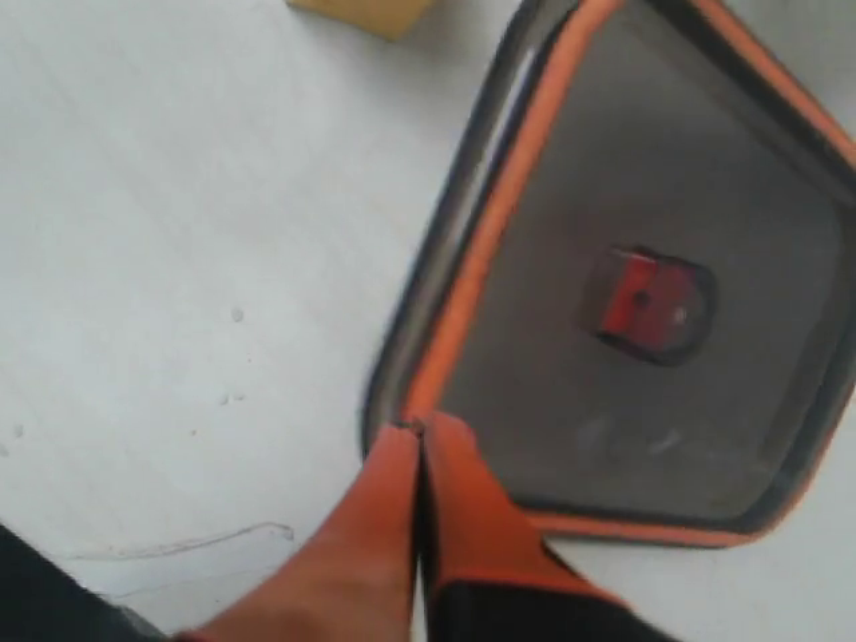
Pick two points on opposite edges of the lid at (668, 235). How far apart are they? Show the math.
Real span ≈ 19.1 cm
Edges: (553, 534), (748, 30)
Span in the image = √((748 − 553)² + (534 − 30)²) = 540 px
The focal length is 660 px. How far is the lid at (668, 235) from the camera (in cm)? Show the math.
Distance = focal length × real span ÷ span in the image = 660 × 19.1 ÷ 540 = 23.3 cm
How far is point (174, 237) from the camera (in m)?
0.186
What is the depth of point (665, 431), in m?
0.271
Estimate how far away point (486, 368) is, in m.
0.224
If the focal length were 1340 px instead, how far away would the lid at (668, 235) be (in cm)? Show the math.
Distance = focal length × real span ÷ span in the image = 1340 × 19.1 ÷ 540 = 47.4 cm
